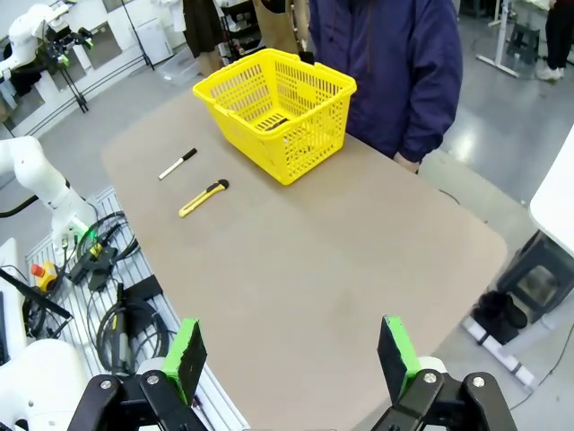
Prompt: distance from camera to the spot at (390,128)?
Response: It's roughly 716 mm from the lens.

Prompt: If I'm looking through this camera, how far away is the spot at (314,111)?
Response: Close to 601 mm.

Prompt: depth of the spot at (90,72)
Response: Roughly 3300 mm.

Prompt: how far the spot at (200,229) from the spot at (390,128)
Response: About 519 mm apart.

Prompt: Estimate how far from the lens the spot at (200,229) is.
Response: 794 mm or so.

